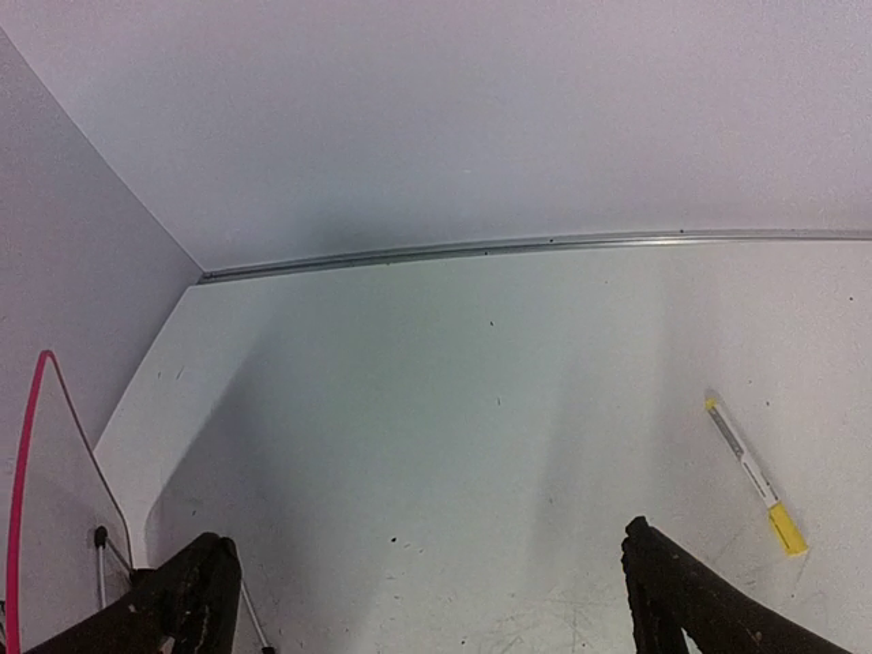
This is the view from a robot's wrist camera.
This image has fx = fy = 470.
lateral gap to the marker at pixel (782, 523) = right by 10 inches
